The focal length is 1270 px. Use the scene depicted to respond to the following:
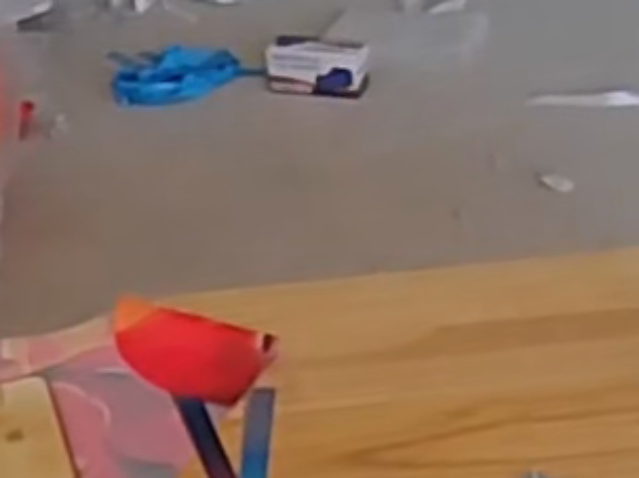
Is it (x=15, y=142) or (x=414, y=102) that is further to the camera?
(x=414, y=102)

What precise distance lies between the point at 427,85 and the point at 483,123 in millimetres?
177

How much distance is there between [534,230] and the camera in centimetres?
209.5

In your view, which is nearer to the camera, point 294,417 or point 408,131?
point 294,417

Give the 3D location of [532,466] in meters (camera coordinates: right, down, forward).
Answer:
(0.151, 0.163, 0.949)

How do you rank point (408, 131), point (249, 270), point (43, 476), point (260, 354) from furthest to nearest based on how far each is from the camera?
point (408, 131), point (249, 270), point (260, 354), point (43, 476)

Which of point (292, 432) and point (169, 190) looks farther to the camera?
point (169, 190)

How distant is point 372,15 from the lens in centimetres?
280.6

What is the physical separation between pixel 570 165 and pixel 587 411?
1296mm

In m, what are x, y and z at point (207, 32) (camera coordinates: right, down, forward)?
(-0.251, -0.468, 2.847)

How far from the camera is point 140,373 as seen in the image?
105.9 centimetres

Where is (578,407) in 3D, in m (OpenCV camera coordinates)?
(0.193, 0.126, 0.996)

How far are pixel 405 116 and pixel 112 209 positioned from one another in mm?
618

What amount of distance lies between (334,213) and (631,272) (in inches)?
43.62

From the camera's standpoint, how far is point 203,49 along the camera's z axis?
9.049 feet

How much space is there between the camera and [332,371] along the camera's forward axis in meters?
1.066

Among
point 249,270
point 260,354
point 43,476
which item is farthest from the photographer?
point 249,270

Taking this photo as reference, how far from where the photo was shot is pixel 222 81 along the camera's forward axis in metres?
2.632

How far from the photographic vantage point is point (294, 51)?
2.517 metres

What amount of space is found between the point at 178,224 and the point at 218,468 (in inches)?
49.62

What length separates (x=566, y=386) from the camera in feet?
3.346

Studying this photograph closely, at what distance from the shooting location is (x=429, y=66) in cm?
259.2

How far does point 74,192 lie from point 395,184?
0.566m
